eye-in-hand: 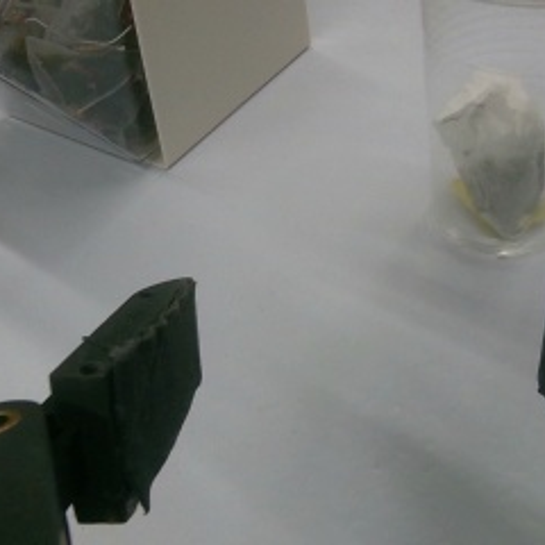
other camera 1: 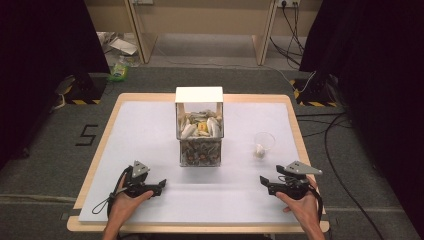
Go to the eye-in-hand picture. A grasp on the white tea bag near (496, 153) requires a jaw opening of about 29 mm.
